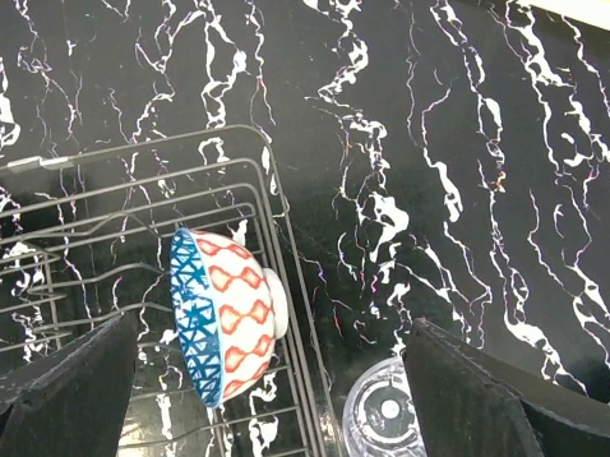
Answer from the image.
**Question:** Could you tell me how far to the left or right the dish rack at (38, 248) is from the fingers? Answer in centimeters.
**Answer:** left: 19.7

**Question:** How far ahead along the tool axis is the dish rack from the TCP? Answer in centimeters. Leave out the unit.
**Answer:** 20.5

